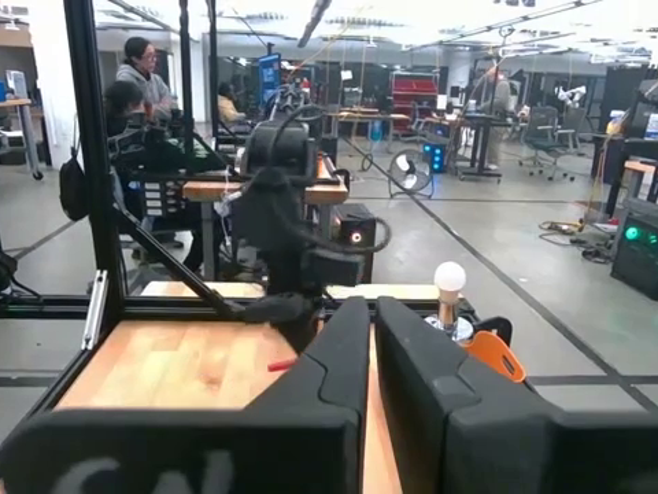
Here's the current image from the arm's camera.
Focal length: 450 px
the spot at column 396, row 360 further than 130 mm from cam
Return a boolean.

False

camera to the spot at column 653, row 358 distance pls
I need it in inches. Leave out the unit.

98.1

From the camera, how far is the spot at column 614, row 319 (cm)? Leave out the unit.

294.4

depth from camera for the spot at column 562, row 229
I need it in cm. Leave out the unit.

465.9

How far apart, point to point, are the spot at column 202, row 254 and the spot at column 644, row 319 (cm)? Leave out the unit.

287.4

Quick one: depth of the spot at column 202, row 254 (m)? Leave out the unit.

2.413

